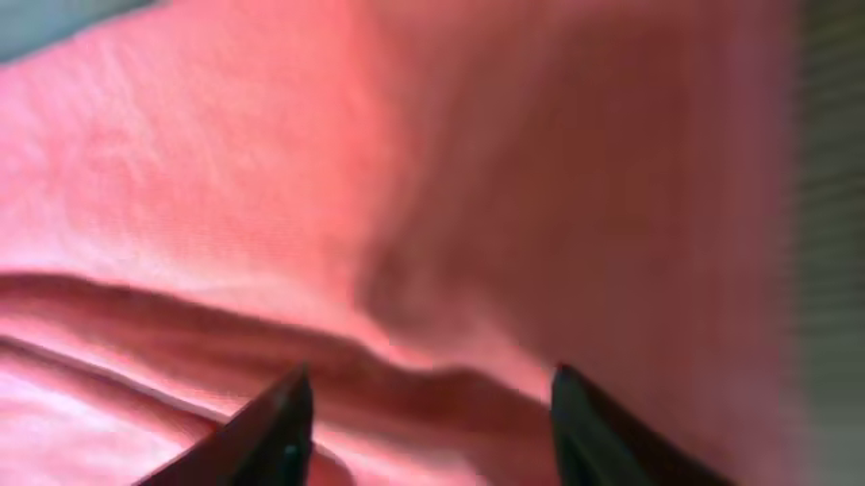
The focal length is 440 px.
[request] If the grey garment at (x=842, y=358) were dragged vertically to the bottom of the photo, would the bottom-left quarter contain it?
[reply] no
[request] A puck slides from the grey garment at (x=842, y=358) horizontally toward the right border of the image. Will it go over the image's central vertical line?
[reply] no
